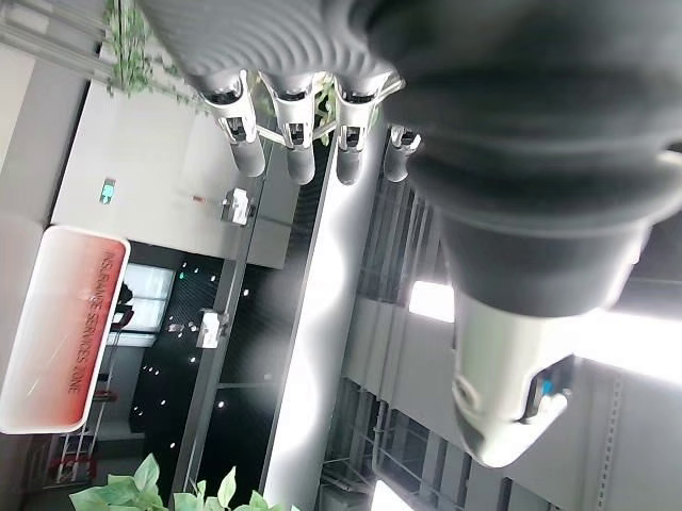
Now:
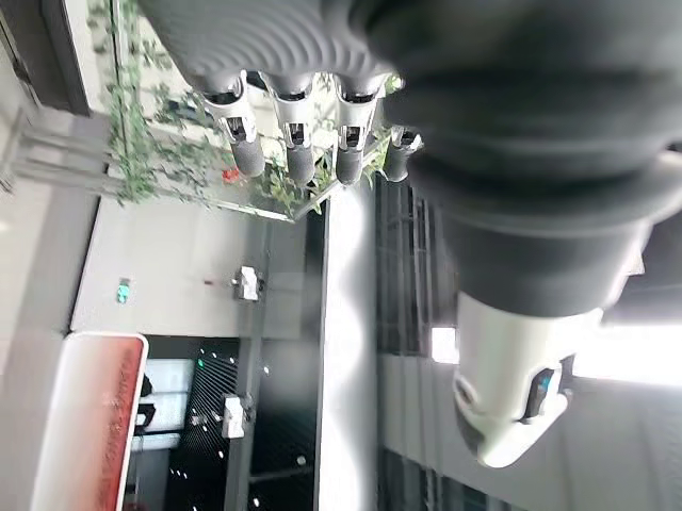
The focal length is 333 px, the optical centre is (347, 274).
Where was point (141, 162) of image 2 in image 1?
[136, 45]
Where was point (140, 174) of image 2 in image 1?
[134, 60]
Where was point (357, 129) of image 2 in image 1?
on the gripper
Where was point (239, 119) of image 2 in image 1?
on the gripper
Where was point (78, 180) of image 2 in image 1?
[65, 57]
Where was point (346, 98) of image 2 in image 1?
on the gripper
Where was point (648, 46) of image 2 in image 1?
on the gripper
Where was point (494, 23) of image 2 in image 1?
on the gripper
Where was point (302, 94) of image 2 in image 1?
on the gripper
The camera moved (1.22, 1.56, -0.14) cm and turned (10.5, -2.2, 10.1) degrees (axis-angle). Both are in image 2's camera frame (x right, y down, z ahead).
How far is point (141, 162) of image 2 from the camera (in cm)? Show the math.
In image 1: (136, 45)
Lens distortion: small
Corrected for the turn = (136, 45) rotated by (-10.5, 2.2, -10.1) degrees = (143, 163)
Disparity in x = 143 − 141 = 2 px, too small to triangulate
Estimated depth ≈ 131.3 cm
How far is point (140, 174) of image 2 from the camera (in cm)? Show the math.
In image 1: (134, 60)
Lens distortion: small
Corrected for the turn = (134, 60) rotated by (-10.5, 2.2, -10.1) degrees = (142, 175)
Disparity in x = 142 − 140 = 2 px, too small to triangulate
Estimated depth ≈ 135.3 cm
